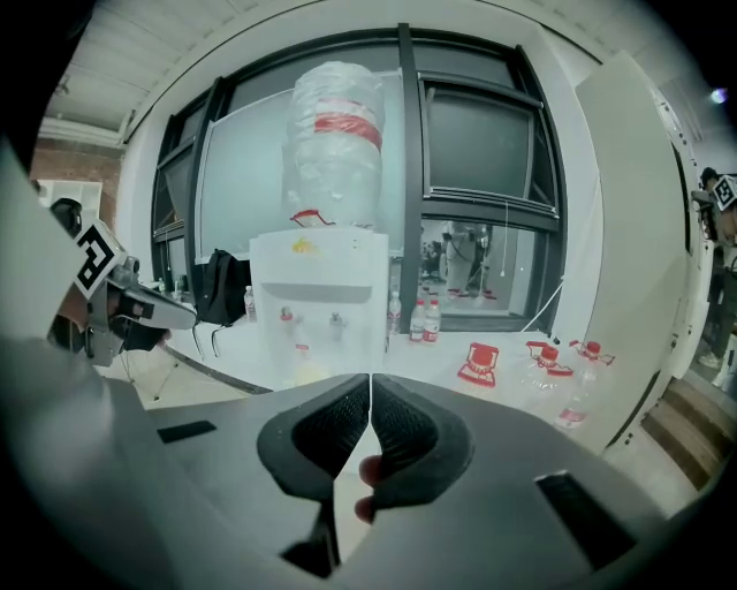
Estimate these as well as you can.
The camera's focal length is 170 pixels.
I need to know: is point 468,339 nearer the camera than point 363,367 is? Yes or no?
No
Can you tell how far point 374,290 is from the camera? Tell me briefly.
It's 32.2 cm away.
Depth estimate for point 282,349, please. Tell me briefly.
It's about 40.2 cm away.
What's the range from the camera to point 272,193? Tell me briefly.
94.9 cm.
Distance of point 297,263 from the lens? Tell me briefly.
Depth: 32.1 cm.
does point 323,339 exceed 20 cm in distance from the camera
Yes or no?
Yes
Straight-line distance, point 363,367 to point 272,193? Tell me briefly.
Around 114.3 cm, point to point.
